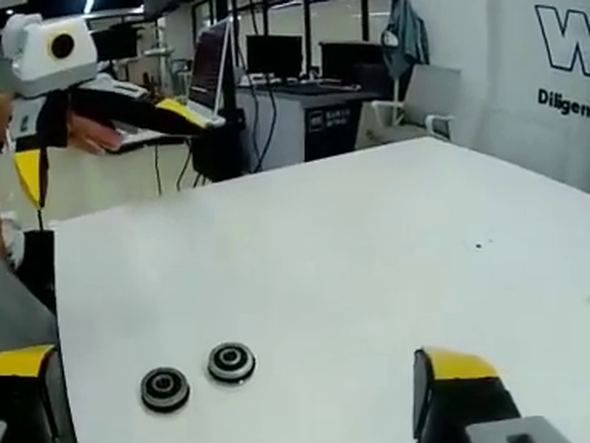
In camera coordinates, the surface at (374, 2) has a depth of 122 in.
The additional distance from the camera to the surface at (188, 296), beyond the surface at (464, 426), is 12 in.
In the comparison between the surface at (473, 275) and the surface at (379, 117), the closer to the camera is the surface at (473, 275).
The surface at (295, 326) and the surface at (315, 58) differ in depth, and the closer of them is the surface at (295, 326).
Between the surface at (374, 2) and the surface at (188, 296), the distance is 150 in.
